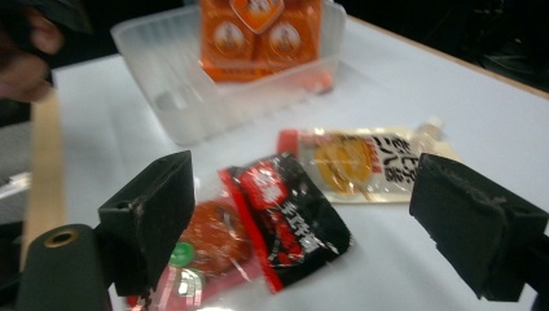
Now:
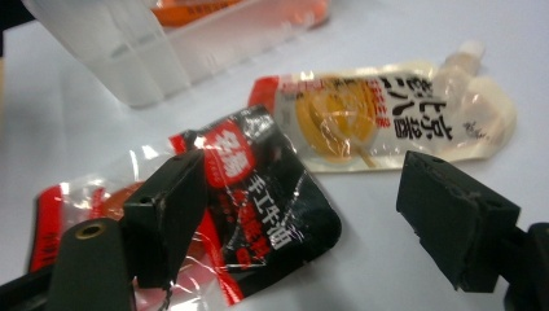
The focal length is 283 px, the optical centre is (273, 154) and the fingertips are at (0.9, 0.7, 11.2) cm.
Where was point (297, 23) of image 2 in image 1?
[309, 90]
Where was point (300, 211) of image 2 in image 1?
[323, 227]
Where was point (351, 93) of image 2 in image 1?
[353, 147]
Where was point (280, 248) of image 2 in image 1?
[311, 252]
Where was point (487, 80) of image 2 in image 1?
[447, 145]
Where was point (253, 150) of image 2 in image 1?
[285, 184]
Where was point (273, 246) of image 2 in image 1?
[306, 251]
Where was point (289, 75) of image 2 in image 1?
[305, 130]
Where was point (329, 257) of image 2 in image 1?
[341, 261]
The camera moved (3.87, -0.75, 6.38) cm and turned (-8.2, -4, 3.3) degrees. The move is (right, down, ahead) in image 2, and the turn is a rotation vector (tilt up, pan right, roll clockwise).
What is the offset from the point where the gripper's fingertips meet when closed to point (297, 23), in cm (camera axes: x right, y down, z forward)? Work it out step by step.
Match in image 1: (309, 90)
Lens distortion: small
Corrected for the turn = (309, 90) rotated by (8.2, 4, -3.3) degrees = (326, 42)
Disparity in x = 326 - 297 = 29 px
Pixels from centre = 326 - 273 = 53 px
Depth = (focal length · move right - pixels from centre · move ahead) / disparity = (283 · 3.87 - 53 · 6.38) / 29 = (1095.21 - 338.14) / 29 = 757.07 / 29 = 26.1 cm
Right of the camera = (x - centre x) · depth / focal length = (297 - 273) · 26.1 / 283 = 2.2 cm
Down from the camera = (y - centre y) · depth / focal length = (23 - 154) · 26.1 / 283 = -12.1 cm
From the fingertips = (right, down, depth) - fingertips = (2.2, -12.1, 26.1) - (0.9, 0.7, 11.2) = (1.3, -12.8, 14.9) cm
If I closed now, would that point be between the fingertips? no
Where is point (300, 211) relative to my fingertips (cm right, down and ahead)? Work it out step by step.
Match in image 1: (323, 227)
Lens distortion: small
Corrected for the turn = (323, 227) rotated by (8.2, 4, -3.3) degrees = (345, 182)
Disparity in x = 345 - 300 = 45 px
Pixels from centre = 345 - 273 = 72 px
Depth = (focal length · move right - pixels from centre · move ahead) / disparity = (283 · 3.87 - 72 · 6.38) / 45 = (1095.21 - 459.36) / 45 = 635.85 / 45 = 14.1 cm
Right of the camera = (x - centre x) · depth / focal length = (300 - 273) · 14.1 / 283 = 1.3 cm
Down from the camera = (y - centre y) · depth / focal length = (211 - 154) · 14.1 / 283 = 2.8 cm
From the fingertips = (right, down, depth) - fingertips = (1.3, 2.8, 14.1) - (0.9, 0.7, 11.2) = (0.4, 2.1, 2.9) cm
If I closed now, would that point be between the fingertips? no
